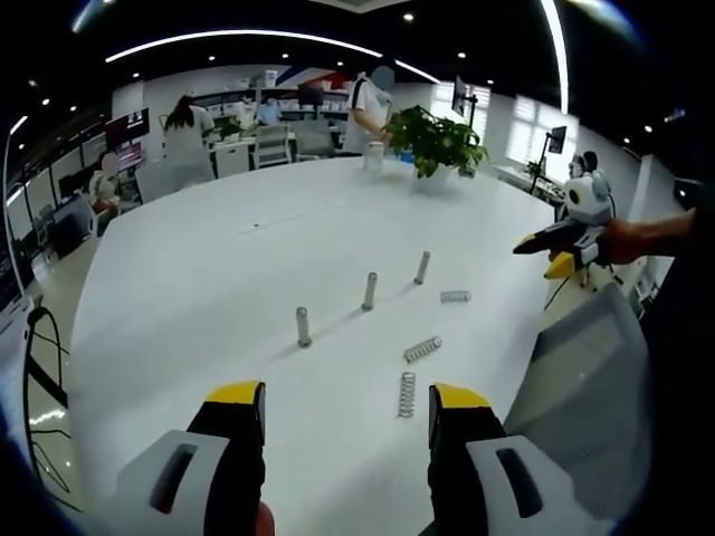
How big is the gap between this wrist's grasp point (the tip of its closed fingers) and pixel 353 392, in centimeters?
13.0

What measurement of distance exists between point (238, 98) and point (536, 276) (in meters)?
6.011

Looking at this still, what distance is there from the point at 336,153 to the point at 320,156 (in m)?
0.238

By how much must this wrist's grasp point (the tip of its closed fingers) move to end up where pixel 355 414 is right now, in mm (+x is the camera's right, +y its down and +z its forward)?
(1, 79, 93)

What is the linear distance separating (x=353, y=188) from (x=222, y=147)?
2.415m

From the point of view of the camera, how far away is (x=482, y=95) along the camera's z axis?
11.904ft

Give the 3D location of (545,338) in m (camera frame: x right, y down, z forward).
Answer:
(0.328, 0.103, 0.289)

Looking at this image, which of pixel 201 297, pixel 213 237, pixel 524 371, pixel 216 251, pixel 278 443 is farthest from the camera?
pixel 213 237

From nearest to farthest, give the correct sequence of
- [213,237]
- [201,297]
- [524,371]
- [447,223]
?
1. [524,371]
2. [201,297]
3. [213,237]
4. [447,223]

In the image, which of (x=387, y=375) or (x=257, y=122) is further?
(x=257, y=122)

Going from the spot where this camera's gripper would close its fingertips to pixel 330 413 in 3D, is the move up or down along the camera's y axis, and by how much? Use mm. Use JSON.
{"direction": "down", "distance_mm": 77}

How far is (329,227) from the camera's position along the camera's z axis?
1.706 ft

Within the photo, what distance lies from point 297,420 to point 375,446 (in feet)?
0.263

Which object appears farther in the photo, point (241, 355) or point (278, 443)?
point (241, 355)

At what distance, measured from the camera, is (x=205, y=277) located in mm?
353

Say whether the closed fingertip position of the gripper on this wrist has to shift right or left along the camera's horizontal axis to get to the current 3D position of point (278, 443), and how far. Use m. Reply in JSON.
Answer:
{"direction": "left", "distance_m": 0.073}

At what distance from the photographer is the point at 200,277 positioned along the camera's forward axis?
0.352 metres

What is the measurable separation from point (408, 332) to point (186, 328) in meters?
0.307

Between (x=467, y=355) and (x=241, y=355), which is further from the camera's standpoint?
(x=467, y=355)

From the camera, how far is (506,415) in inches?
7.81

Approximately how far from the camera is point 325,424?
198 millimetres

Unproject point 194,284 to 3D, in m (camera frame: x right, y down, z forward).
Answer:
(-0.266, 0.011, 0.337)

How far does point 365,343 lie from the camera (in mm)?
282

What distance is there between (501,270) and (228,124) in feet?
12.365

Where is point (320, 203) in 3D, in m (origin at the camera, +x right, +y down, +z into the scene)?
(-0.088, -0.206, 0.632)

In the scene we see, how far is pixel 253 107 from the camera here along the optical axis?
3159 mm

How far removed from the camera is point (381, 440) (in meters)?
0.187
